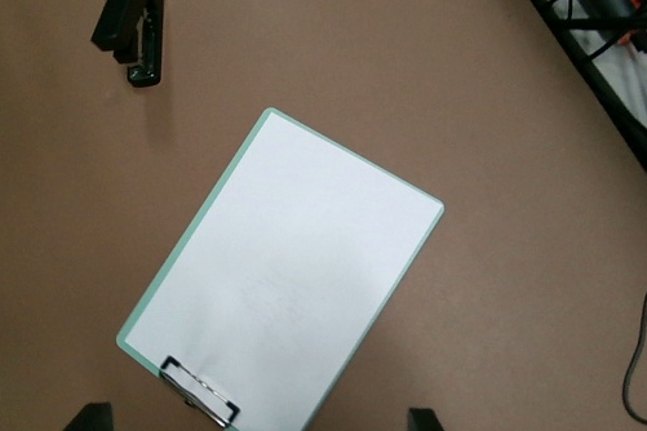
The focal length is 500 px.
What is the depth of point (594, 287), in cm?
45.7
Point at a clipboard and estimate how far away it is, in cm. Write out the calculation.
Location: (275, 283)
Opposite edges: (196, 405), (357, 156)
Apparent size = sqrt((357 - 196)^2 + (405 - 156)^2) = 297 px
Actual size: about 30.4 cm
Distance = focal length * actual size / apparent size = 500 * 30.4 / 297 = 51.2 cm
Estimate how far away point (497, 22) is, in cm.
51.9
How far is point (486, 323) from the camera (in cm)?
47.0
